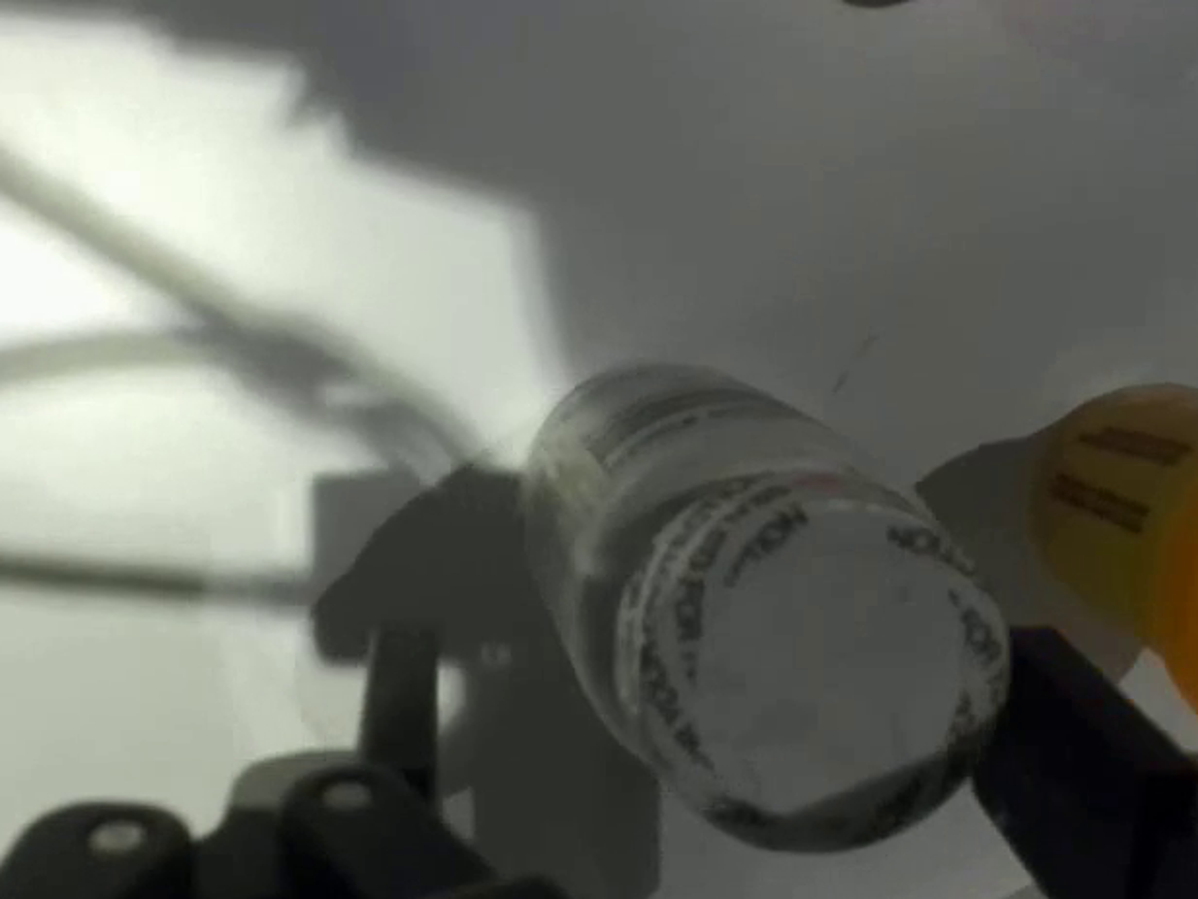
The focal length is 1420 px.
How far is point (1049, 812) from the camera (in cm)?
14.9
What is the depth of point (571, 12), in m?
0.213
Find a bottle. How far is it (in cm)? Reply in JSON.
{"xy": [765, 597], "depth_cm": 14.5}
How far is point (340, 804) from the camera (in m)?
0.119
